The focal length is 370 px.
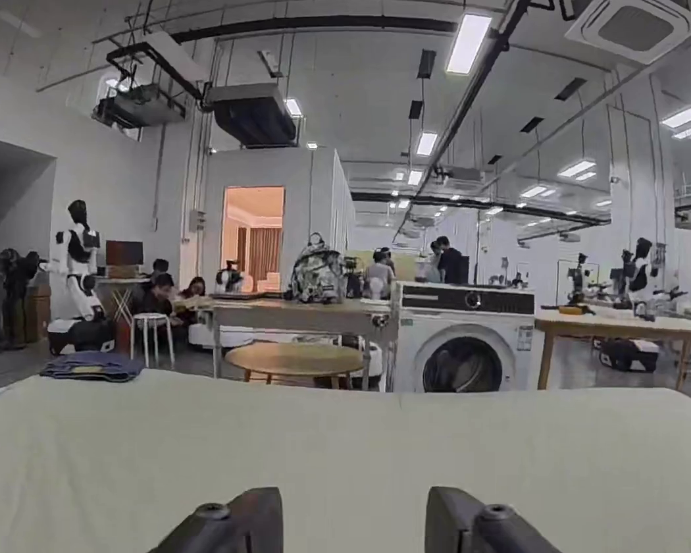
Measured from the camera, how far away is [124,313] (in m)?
3.810

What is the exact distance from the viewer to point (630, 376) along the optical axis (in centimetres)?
338.0

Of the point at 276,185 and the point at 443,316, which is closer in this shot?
the point at 443,316

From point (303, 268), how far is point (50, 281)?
4.072 m

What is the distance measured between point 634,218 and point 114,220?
8.543 m

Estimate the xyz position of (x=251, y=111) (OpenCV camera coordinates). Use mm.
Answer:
(-1368, -2468, 5156)

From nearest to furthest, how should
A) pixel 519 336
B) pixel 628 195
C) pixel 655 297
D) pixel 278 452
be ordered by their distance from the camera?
1. pixel 278 452
2. pixel 519 336
3. pixel 655 297
4. pixel 628 195

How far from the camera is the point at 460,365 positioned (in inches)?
58.54

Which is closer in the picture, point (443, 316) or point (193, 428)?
point (193, 428)

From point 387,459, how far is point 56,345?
3717mm

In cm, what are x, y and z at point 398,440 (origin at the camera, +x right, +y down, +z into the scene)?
(10.3, 31.2, 66.7)

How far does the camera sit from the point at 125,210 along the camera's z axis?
17.399ft

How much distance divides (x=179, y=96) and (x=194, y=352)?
4432 mm

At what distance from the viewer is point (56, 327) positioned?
2.930 metres

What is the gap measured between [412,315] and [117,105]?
5.611 m

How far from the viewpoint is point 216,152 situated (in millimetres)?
6520

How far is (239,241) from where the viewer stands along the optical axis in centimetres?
686.4

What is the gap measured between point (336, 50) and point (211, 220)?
4010mm

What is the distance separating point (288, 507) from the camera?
428mm

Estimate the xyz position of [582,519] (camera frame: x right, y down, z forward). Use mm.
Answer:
(334, 326, 375)

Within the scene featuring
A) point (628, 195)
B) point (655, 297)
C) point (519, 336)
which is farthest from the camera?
point (628, 195)

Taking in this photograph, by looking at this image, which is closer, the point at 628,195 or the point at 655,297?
the point at 655,297

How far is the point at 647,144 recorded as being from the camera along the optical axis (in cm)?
517.1
